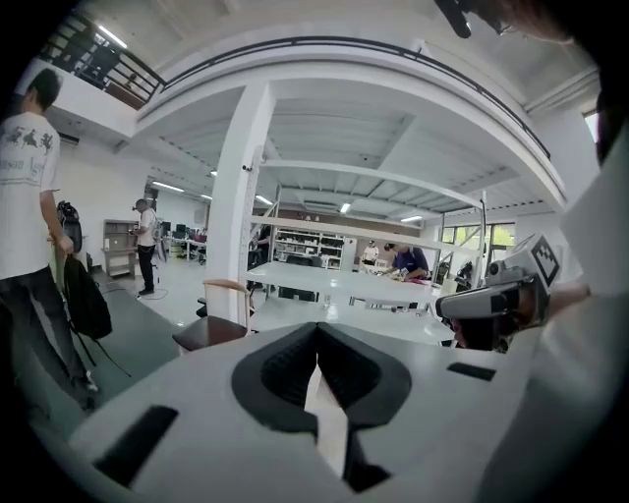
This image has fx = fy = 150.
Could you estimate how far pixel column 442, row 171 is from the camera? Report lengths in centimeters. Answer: 199.3 cm
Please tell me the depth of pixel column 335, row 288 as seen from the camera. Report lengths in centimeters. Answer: 101.2 cm
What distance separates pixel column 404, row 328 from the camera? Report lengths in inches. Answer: 45.2 in
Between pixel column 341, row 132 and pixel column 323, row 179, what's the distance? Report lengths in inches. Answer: 48.8 in
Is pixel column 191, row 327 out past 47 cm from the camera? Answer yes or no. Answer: yes
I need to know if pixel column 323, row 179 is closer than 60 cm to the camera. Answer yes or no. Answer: no
